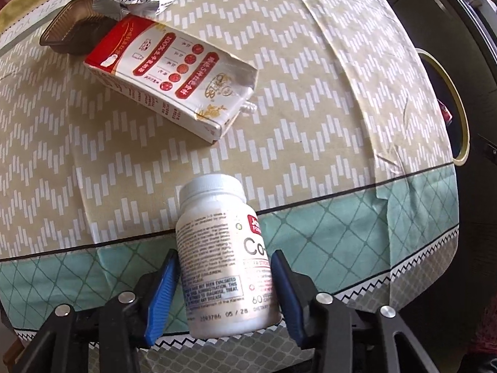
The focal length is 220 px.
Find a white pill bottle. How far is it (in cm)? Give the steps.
Pixel: (212, 217)
Endpoints: (180, 262), (264, 246)
Span in pixels = sqrt((264 - 180)**2 + (262 - 246)**2) = 86 px
Real span ~ 4.1 cm
Depth = focal length * real span / span in pixels = 220 * 4.1 / 86 = 10.5 cm
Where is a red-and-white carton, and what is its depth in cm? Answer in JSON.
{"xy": [168, 78], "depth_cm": 11.9}
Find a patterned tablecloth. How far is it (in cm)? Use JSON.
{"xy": [300, 107], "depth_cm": 15.7}
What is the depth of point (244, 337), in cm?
15.7
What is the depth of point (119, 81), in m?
0.119
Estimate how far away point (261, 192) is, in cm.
15.6
